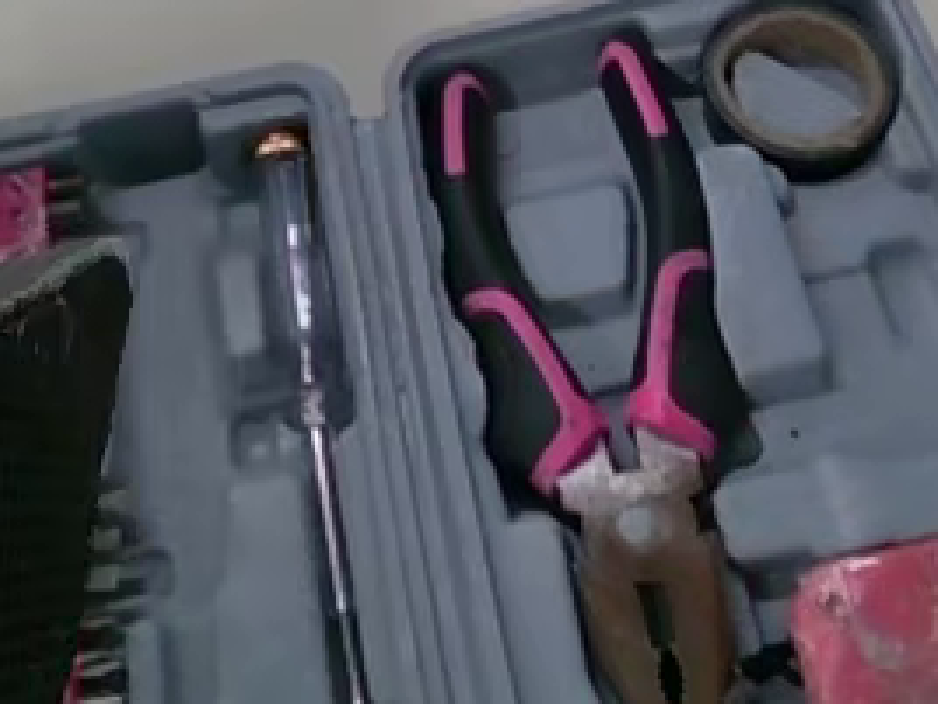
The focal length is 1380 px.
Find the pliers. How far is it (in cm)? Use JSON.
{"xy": [652, 562], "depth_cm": 25.2}
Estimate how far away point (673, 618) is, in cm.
24.7
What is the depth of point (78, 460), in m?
0.090
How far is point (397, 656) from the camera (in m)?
0.249
